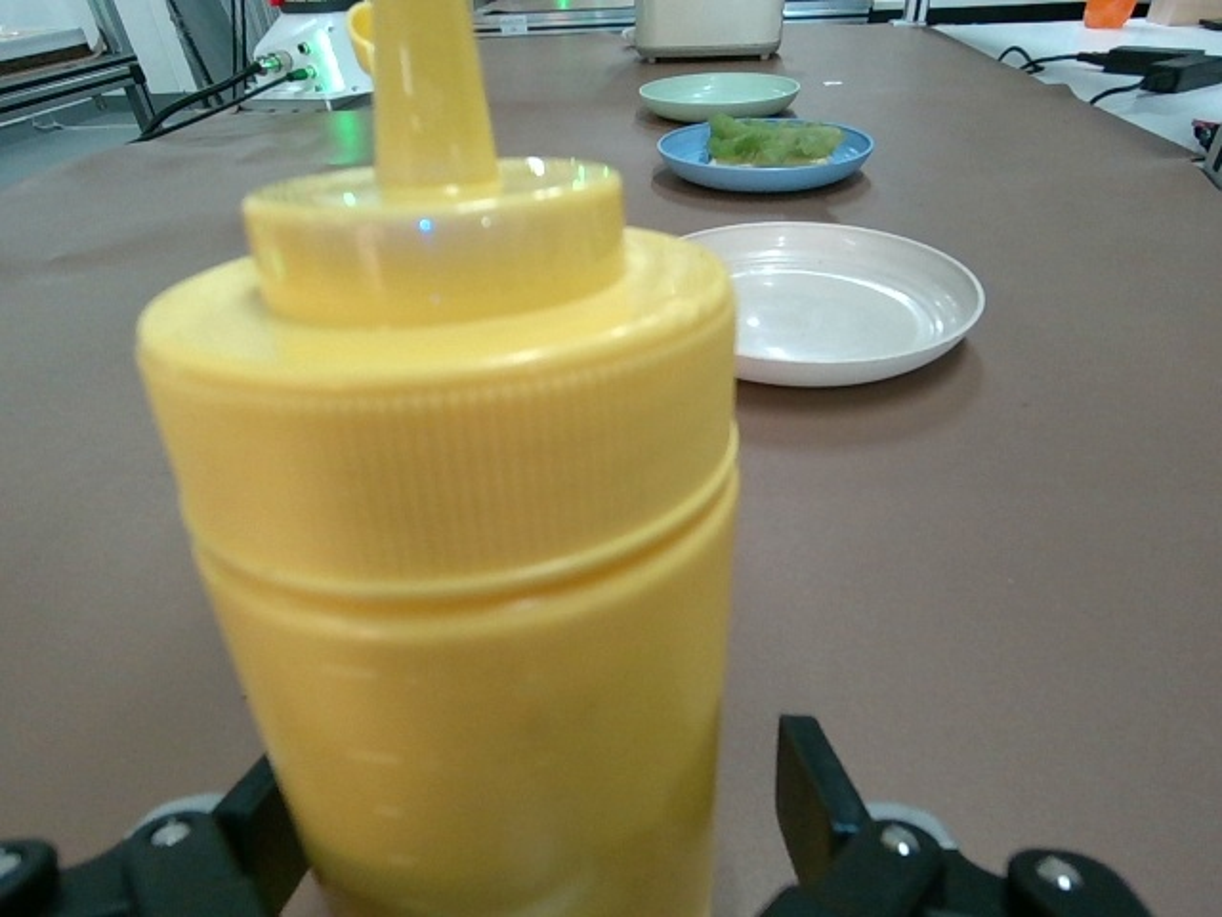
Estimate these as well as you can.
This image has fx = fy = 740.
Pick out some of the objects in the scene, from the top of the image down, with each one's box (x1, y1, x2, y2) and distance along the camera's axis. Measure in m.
- black power adapter: [1075, 46, 1205, 76]; 0.982 m
- black power adapter: [1140, 55, 1222, 94]; 0.898 m
- white plate: [640, 73, 800, 122]; 0.911 m
- green lettuce: [708, 115, 844, 166]; 0.653 m
- blue plate: [657, 124, 874, 193]; 0.701 m
- white plate: [687, 222, 985, 386]; 0.438 m

